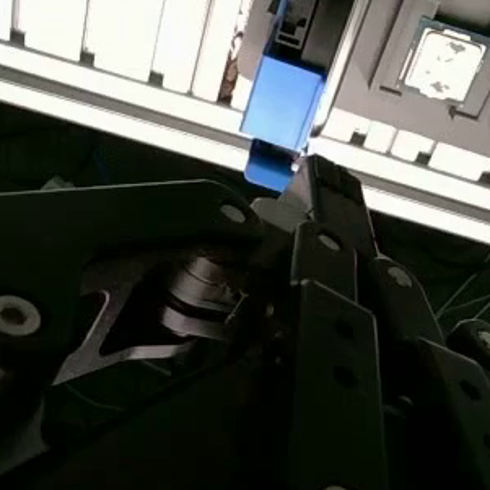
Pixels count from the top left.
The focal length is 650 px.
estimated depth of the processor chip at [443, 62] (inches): 12.8
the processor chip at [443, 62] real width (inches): 1.4
